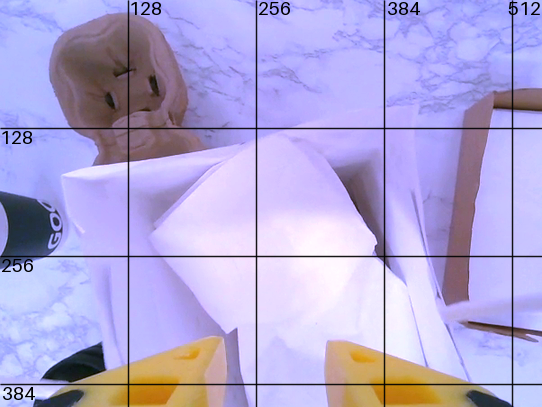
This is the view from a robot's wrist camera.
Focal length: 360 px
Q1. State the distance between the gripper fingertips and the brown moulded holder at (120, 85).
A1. 34.3 centimeters

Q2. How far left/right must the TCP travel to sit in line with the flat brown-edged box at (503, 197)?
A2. right 22.1 centimeters

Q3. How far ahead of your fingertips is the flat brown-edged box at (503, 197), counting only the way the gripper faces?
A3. 25.3 centimeters

